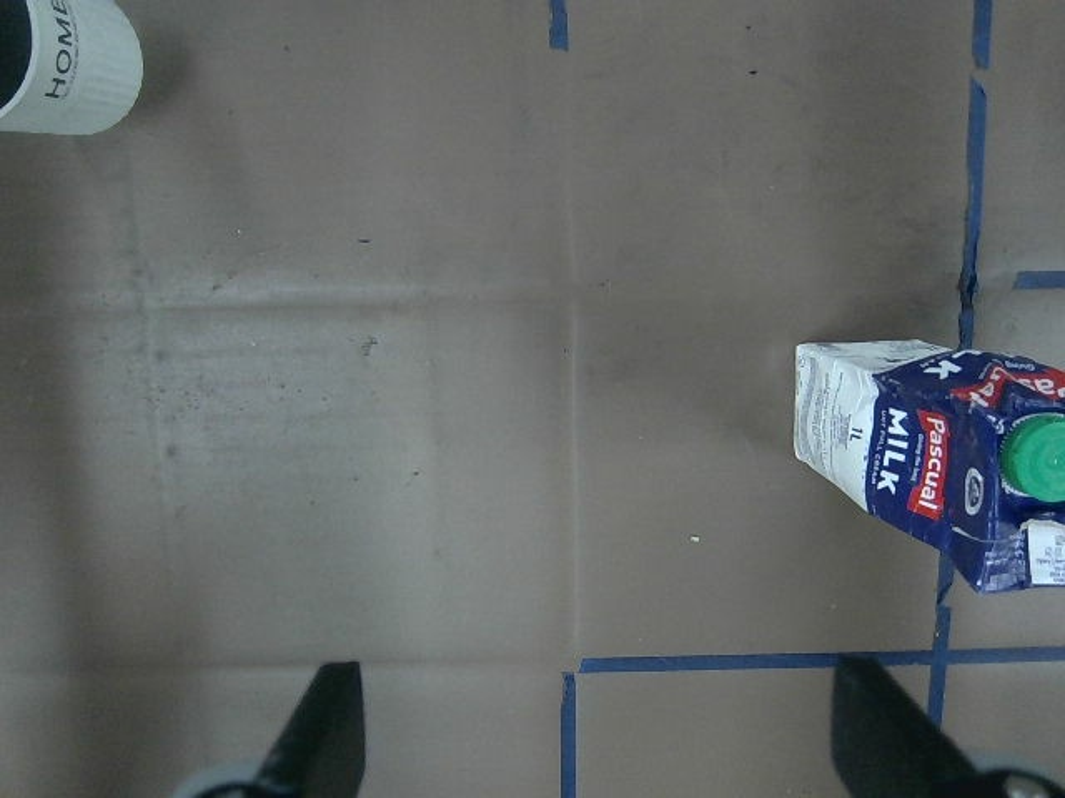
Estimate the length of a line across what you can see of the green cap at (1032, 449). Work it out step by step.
Physical size ≈ 2.9 cm
Edge pixels: (1032, 416), (1032, 496)
Size in pixels = 496 − 416 = 80 px
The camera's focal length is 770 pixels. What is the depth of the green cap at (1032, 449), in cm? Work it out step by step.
Distance from the camera = focal length × physical size ÷ size in pixels = 770 × 2.9 ÷ 80 = 27.9 cm
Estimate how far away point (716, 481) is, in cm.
47.1
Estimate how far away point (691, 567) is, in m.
0.481
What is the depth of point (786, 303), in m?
0.451
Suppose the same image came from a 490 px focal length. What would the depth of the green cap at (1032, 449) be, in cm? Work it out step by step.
Distance from the camera = focal length × physical size ÷ size in pixels = 490 × 2.9 ÷ 80 = 17.8 cm
